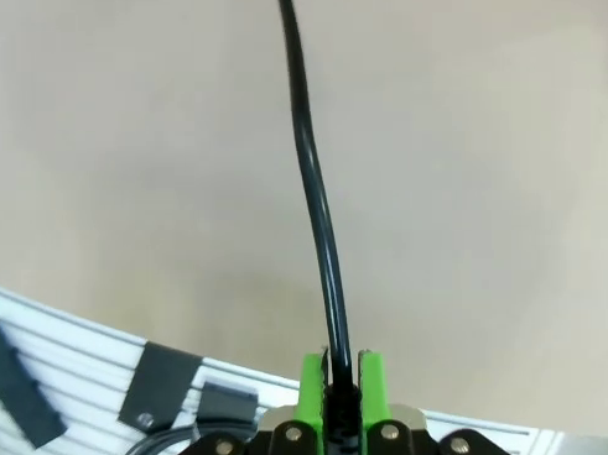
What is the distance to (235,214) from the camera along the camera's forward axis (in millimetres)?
287

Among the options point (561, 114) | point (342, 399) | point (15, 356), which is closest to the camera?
point (342, 399)

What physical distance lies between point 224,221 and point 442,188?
0.483 feet

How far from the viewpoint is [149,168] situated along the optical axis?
280mm

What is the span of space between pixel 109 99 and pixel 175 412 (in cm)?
32.6

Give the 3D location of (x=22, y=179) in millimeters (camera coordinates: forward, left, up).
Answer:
(273, 198, 37)

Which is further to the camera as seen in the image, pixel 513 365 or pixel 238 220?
pixel 513 365

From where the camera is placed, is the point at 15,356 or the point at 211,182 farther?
the point at 15,356

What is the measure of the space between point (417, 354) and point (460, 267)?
6.9cm

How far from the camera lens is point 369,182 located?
0.957ft

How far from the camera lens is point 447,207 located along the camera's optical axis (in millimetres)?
297

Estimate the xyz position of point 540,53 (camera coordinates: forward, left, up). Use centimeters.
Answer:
(29.1, -17.6, 13.6)

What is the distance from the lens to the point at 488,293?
306 mm

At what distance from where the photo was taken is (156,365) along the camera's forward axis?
43.4cm

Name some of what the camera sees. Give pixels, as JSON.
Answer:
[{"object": "cable", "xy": [308, 163]}]

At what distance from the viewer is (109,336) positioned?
0.430 metres

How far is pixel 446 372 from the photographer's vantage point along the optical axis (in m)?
0.309

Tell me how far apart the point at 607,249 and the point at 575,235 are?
0.039 m
